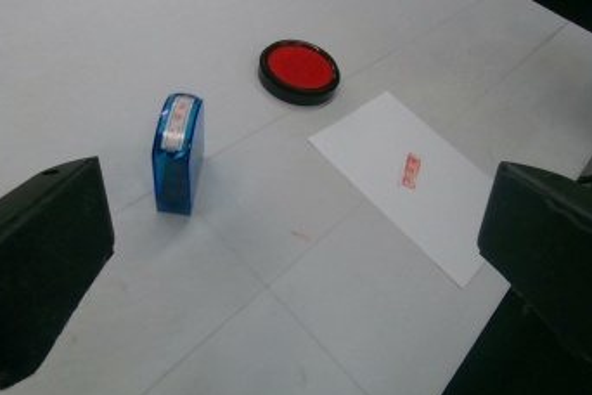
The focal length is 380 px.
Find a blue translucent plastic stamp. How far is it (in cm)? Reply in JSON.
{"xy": [179, 132], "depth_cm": 19.0}
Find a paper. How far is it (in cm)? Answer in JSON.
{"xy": [416, 177], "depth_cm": 28.6}
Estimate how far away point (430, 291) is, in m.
0.236
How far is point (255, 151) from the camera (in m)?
0.268
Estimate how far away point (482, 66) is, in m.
0.389
